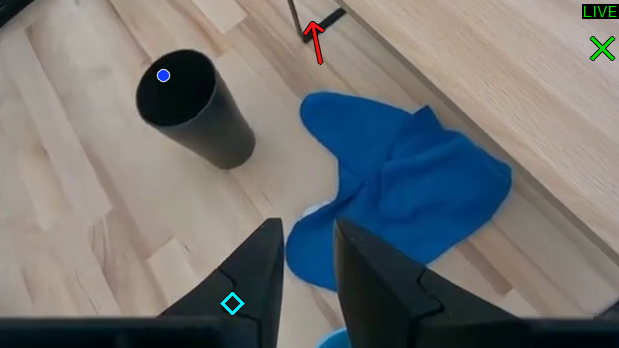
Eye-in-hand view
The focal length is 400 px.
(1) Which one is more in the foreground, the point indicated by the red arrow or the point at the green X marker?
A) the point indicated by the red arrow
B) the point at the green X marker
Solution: B) the point at the green X marker
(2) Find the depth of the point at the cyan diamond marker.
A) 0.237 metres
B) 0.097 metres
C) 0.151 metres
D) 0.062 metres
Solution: D) 0.062 metres
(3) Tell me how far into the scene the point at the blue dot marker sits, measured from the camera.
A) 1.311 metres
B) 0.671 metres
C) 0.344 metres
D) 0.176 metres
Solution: C) 0.344 metres
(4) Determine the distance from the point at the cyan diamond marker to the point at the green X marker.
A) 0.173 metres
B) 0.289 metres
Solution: B) 0.289 metres
